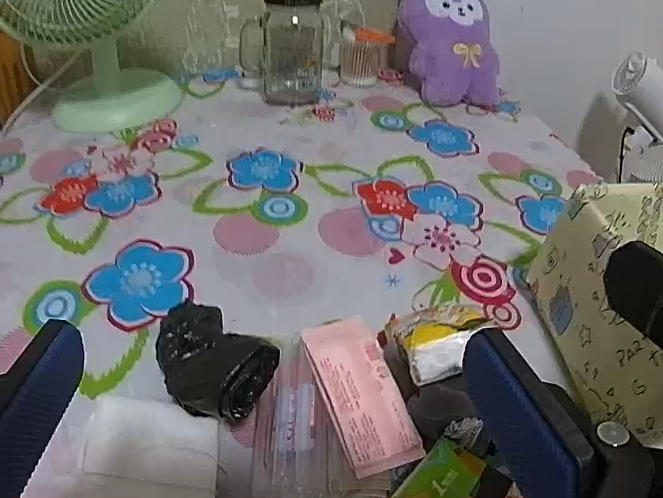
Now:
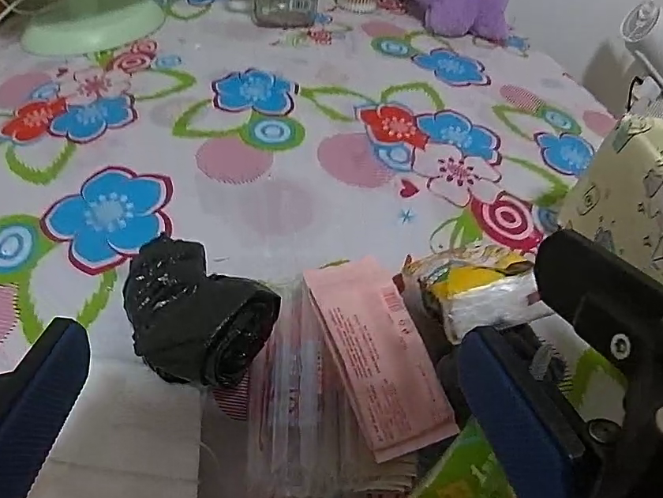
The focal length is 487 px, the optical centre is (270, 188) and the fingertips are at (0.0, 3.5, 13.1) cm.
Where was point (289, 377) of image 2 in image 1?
[288, 412]
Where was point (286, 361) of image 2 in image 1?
[285, 400]
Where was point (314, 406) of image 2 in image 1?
[308, 435]
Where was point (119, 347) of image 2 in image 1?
[153, 390]
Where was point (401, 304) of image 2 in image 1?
[379, 354]
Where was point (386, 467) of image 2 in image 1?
[365, 482]
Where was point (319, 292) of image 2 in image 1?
[313, 346]
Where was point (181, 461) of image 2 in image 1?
[202, 475]
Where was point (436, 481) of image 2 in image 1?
[403, 493]
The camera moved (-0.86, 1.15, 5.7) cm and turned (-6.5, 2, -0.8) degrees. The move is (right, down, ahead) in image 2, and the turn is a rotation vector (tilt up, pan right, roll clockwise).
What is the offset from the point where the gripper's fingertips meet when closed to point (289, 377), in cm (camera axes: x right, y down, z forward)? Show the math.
Same point in image 1: (288, 412)
Lens distortion: too large to triangulate
Depth ~ 19.6 cm
Right of the camera ~ 0.8 cm
Down from the camera ~ 8.0 cm
Offset = (right, down, depth) - fingertips = (0.8, 8.0, 19.6) - (0.0, 3.5, 13.1) = (0.8, 4.5, 6.5) cm
Between the fingers? no
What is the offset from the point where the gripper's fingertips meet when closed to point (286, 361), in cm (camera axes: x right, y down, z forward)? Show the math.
Same point in image 1: (285, 400)
Lens distortion: too large to triangulate
Depth ~ 20.1 cm
Right of the camera ~ 0.7 cm
Down from the camera ~ 7.4 cm
Offset = (right, down, depth) - fingertips = (0.7, 7.4, 20.1) - (0.0, 3.5, 13.1) = (0.7, 3.9, 7.0) cm
Between the fingers? no
